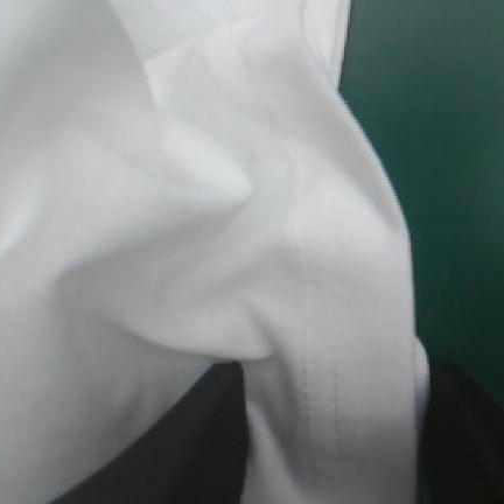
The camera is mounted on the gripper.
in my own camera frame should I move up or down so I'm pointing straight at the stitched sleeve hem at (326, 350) Up.
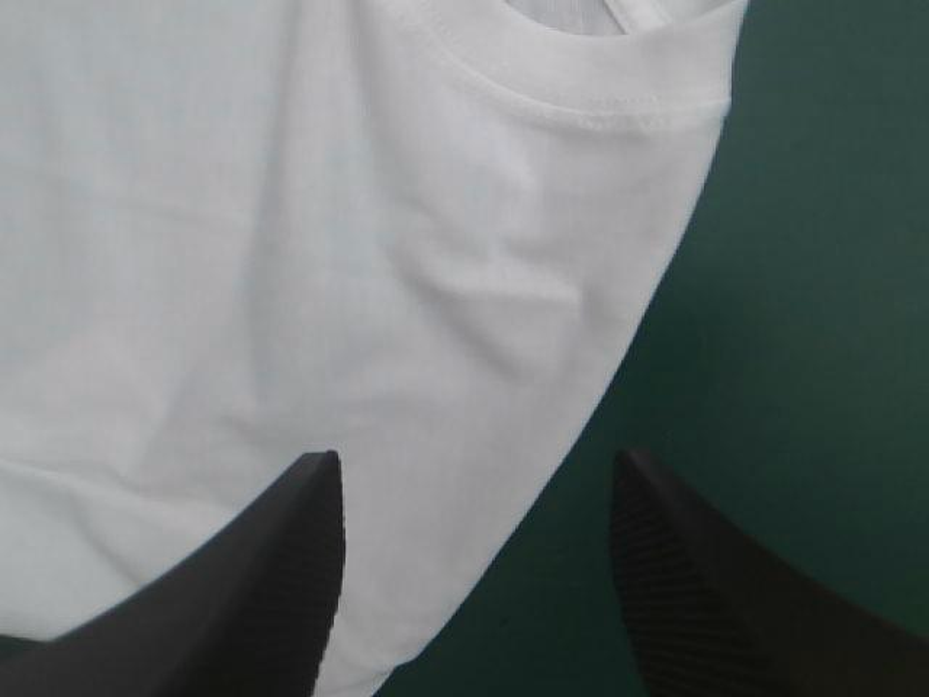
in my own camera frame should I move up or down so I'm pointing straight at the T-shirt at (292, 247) Up.
